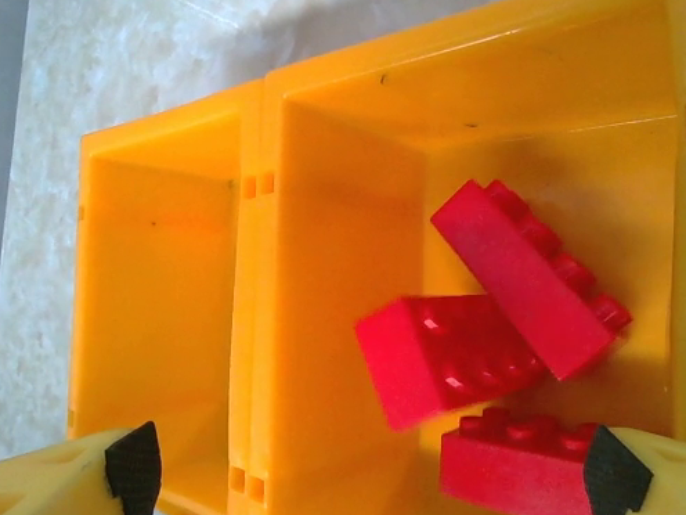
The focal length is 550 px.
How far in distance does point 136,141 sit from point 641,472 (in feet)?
0.669

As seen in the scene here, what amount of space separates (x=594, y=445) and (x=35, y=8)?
23.22 inches

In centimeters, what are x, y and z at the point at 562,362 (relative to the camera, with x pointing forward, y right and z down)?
(14.7, 6.0, 2.9)

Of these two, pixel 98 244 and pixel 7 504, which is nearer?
pixel 7 504

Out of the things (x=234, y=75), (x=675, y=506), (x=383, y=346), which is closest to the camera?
(x=675, y=506)

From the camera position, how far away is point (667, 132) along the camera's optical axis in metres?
0.160

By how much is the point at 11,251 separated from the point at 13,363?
4.00 inches

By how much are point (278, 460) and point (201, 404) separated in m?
0.130

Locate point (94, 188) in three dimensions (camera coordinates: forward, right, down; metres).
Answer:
(0.236, -0.106, -0.029)

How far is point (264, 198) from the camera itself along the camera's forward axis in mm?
163

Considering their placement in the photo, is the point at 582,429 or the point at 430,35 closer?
the point at 430,35

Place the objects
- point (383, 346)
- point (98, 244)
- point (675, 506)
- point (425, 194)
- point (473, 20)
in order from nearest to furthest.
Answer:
point (675, 506) < point (473, 20) < point (383, 346) < point (425, 194) < point (98, 244)

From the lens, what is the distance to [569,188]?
0.587 feet

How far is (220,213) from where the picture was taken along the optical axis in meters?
0.282

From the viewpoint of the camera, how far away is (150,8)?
1.217 feet

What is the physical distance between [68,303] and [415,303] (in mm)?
364

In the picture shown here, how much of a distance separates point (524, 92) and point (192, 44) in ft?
0.819

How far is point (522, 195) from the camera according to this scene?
189 mm

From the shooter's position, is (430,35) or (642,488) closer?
(642,488)

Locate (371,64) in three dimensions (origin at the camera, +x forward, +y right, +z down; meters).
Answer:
(0.141, 0.007, -0.050)

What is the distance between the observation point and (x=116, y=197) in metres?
0.241

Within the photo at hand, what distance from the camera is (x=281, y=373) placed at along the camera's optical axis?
0.518 feet

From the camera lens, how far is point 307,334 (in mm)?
166
